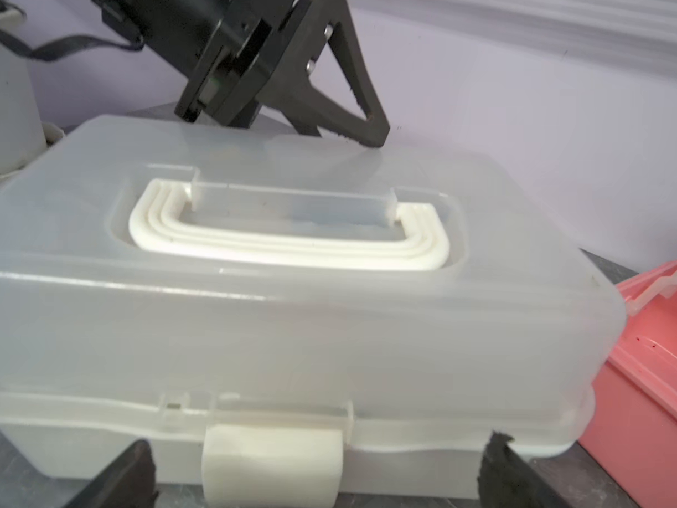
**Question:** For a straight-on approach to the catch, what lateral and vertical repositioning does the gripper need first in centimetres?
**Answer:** left by 1.6 cm, down by 4.3 cm

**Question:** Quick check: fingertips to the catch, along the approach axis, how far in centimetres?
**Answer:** 3.1 cm

